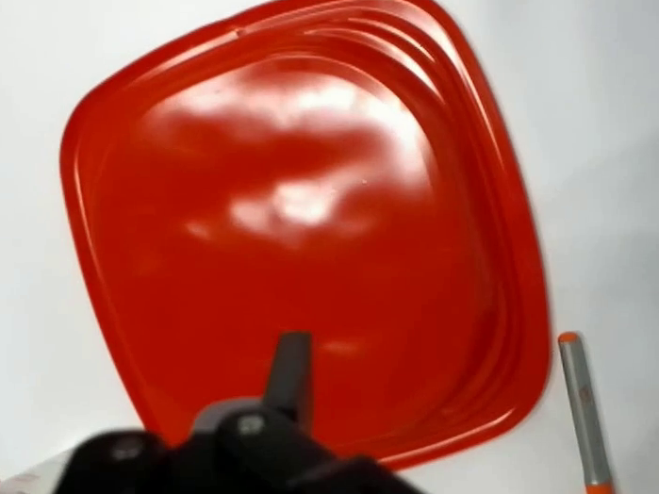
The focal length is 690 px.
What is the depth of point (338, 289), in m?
0.340
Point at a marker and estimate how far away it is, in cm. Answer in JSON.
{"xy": [593, 456], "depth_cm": 33.9}
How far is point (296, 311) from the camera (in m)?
0.348
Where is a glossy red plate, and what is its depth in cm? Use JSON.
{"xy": [296, 189], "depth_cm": 33.6}
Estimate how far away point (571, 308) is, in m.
0.334
